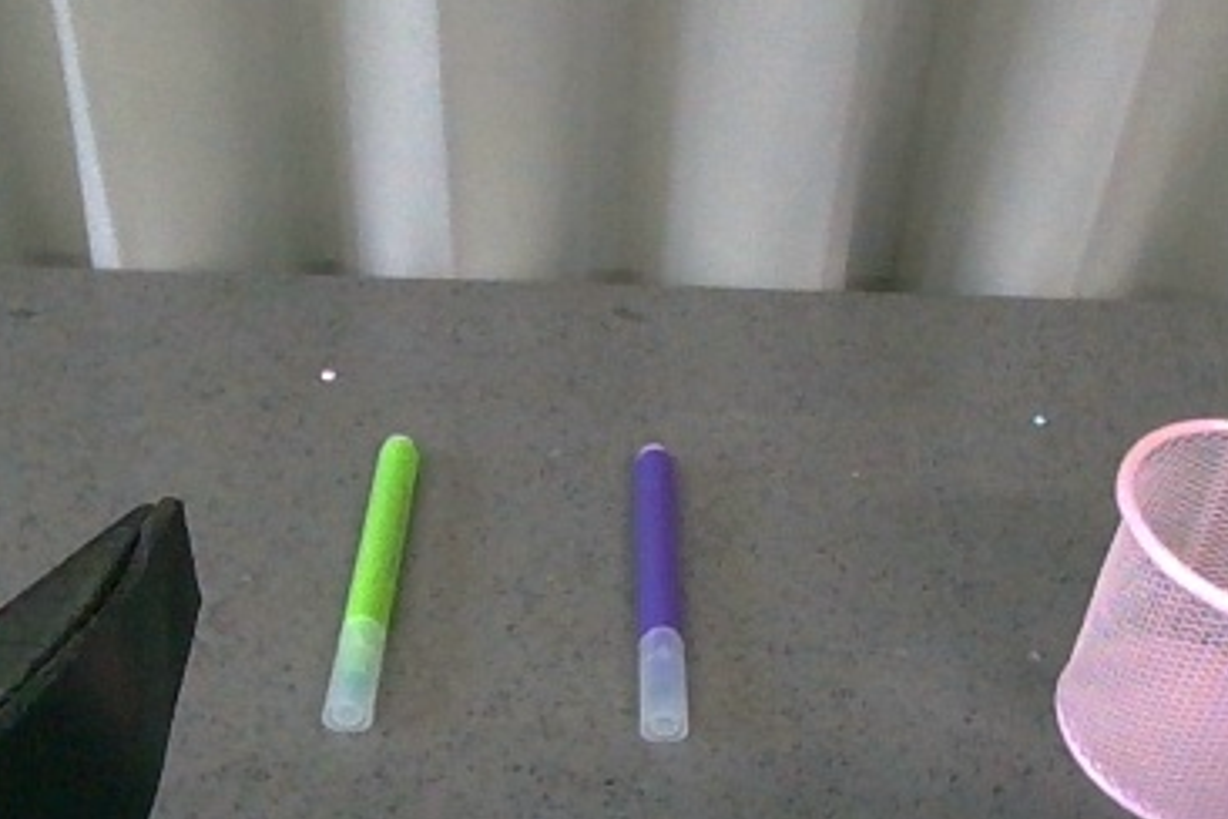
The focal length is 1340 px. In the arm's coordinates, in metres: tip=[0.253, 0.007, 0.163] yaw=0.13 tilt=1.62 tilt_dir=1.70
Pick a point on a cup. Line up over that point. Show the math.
Cup: pixel (1206, 612)
Spot straight below the gripper: below the picture
Gap right in the picture ≈ 0.162 m
Gap up in the picture ≈ 0.199 m
Picture right, in the arm's axes = (cos(yaw), sin(yaw)) = (cos(0.13), sin(0.13)) = (0.992, 0.130)
Picture up, in the arm's axes = (-sin(yaw), cos(yaw)) = (-0.130, 0.992)
Move = gap right × picture right + gap up × picture up = 0.162 × (0.992, 0.130) + 0.199 × (-0.130, 0.992) = (0.135, 0.218) m
Goal = tip + move = (0.253, 0.007) + (0.135, 0.218) = (0.388, 0.225) m
Distance to move = √(0.135² + 0.218²) = 0.256 m
Lined up to begin with (within 0.02 m)? 0.256 ≥ 0.02, so no
